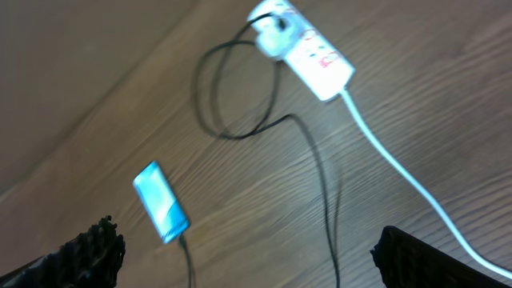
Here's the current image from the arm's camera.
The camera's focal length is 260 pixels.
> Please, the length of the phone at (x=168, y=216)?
15.6 centimeters.
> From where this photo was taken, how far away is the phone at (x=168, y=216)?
52.8 centimeters.
